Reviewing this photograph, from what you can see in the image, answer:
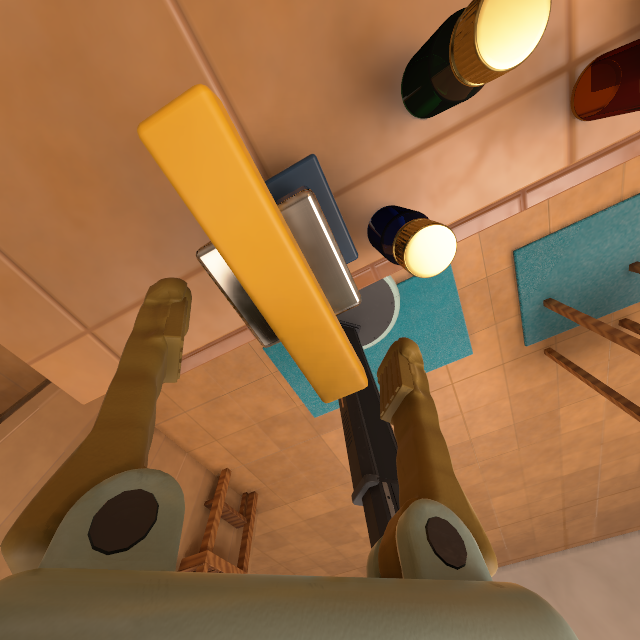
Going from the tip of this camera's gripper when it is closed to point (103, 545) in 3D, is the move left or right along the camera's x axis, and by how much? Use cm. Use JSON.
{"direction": "left", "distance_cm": 2.0}

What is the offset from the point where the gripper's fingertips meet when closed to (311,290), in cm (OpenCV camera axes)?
(1.1, -1.4, -7.2)

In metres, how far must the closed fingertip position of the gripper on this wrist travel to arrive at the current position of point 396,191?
0.13

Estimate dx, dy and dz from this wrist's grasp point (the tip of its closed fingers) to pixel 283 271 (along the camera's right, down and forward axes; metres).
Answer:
(0.004, -0.018, -0.075)

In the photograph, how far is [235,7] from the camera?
14.0cm

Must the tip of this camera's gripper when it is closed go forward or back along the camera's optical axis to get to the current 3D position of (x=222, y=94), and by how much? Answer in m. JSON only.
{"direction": "forward", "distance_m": 0.022}

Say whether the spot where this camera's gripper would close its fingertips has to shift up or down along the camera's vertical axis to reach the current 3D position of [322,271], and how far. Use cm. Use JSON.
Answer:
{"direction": "up", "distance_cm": 2.0}

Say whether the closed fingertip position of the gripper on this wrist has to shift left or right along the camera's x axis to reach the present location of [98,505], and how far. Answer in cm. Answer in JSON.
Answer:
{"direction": "left", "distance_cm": 2.5}

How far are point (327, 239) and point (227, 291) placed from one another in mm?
30

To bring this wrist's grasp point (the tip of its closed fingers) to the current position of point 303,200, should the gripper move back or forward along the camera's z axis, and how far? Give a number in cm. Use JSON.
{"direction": "back", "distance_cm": 7.4}

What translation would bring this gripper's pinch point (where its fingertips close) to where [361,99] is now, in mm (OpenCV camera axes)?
(39, -145, 27)

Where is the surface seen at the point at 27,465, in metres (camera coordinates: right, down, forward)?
(-1.146, 0.570, 1.015)

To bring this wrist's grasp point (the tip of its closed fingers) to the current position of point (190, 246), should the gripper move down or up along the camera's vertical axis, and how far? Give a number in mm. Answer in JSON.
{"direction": "up", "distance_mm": 63}

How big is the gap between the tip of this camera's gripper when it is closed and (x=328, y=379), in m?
0.06

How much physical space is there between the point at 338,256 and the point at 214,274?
3.3 centimetres

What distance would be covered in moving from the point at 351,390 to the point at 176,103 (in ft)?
0.25

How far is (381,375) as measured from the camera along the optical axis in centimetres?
13.9

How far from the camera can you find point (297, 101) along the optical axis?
0.16 meters

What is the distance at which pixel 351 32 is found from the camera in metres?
0.15

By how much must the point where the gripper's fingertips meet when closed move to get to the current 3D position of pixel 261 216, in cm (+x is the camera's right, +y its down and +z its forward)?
(0.1, -2.9, -8.1)
